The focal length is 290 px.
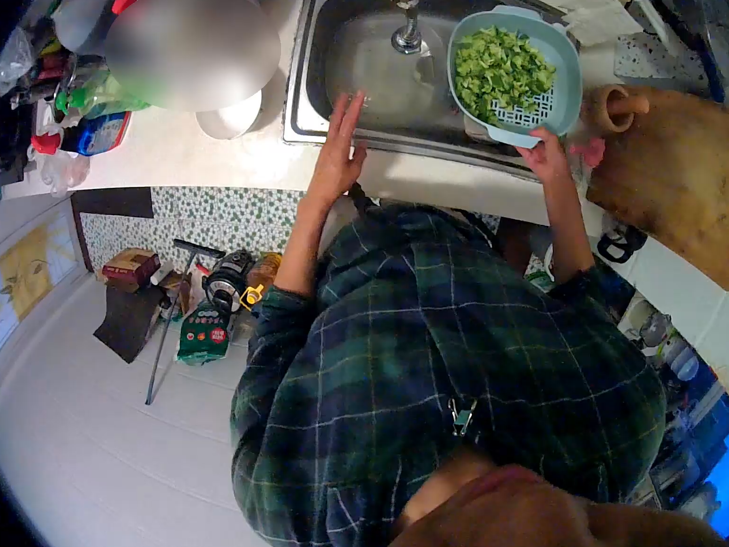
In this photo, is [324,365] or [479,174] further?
[479,174]

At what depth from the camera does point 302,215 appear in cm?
39.5

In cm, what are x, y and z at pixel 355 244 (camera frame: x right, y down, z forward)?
(-1.4, -4.1, 42.0)

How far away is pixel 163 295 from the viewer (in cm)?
133.6

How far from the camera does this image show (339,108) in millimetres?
374

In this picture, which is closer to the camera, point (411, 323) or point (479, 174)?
point (411, 323)

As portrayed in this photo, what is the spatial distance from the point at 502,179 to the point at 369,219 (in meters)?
0.331

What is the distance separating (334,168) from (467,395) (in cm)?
32.0

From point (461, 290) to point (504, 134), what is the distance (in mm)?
318

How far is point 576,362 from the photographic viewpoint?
0.185m

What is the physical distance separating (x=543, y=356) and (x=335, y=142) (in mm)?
355

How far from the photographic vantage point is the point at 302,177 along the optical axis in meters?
0.521

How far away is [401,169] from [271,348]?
41.4 cm

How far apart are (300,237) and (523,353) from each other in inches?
12.23

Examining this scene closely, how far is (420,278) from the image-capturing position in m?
0.286

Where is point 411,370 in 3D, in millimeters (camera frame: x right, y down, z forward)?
(35, 75, 216)

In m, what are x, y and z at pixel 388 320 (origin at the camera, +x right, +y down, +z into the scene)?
(0.022, 0.042, 0.262)

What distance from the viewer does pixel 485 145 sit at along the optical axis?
59.4 cm

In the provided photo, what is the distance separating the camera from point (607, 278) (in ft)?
3.709

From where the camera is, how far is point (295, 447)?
0.198m
